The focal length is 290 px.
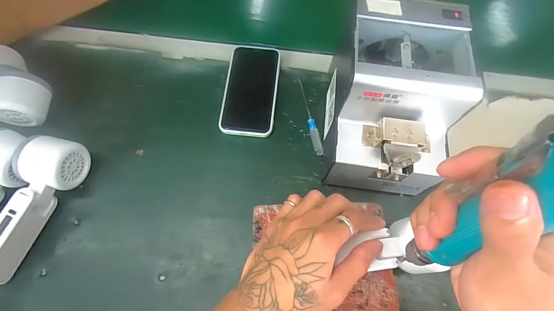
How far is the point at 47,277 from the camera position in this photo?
33.0 cm

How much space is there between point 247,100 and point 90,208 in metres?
0.24

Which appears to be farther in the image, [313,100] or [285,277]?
[313,100]

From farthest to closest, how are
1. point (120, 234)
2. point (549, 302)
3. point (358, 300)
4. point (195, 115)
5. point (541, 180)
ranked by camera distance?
point (195, 115), point (120, 234), point (358, 300), point (549, 302), point (541, 180)

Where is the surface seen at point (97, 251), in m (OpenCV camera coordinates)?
(-0.212, 0.114, 0.347)

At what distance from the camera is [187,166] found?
0.39 metres

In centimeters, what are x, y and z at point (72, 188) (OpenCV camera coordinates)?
(-24.5, 4.0, 35.2)

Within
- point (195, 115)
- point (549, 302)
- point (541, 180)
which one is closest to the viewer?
point (541, 180)

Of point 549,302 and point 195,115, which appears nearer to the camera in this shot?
point 549,302

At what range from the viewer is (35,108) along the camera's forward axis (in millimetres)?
390

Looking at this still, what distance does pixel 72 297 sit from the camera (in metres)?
0.33

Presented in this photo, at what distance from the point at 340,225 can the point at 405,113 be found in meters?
0.15

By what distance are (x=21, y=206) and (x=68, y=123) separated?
0.13m

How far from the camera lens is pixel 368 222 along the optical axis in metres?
0.28

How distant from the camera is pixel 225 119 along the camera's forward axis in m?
0.41

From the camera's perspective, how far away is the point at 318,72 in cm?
44.8

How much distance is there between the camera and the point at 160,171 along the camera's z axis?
38.7 centimetres

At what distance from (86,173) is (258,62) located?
274 millimetres

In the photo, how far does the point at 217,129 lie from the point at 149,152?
3.76 inches

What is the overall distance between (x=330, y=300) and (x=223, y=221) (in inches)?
6.45

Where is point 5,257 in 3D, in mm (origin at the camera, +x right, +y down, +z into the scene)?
(-280, 106, 303)

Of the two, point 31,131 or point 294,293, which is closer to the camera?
point 294,293

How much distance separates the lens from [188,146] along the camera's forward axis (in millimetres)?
399
